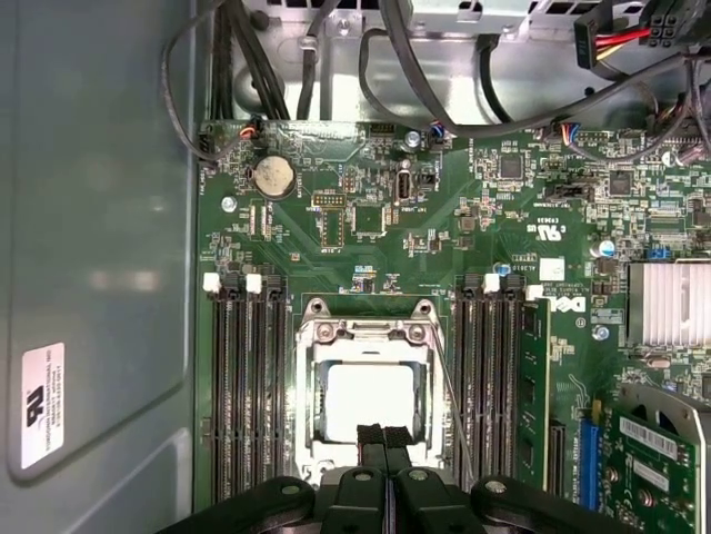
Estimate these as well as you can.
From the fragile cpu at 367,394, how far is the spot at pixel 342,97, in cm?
15.9 cm

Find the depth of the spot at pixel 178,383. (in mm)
211 mm

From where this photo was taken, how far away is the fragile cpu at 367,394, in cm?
21.9 cm

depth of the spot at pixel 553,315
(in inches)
9.0 in

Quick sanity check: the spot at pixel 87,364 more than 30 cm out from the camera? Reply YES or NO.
NO

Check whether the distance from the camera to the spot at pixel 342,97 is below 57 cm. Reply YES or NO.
YES

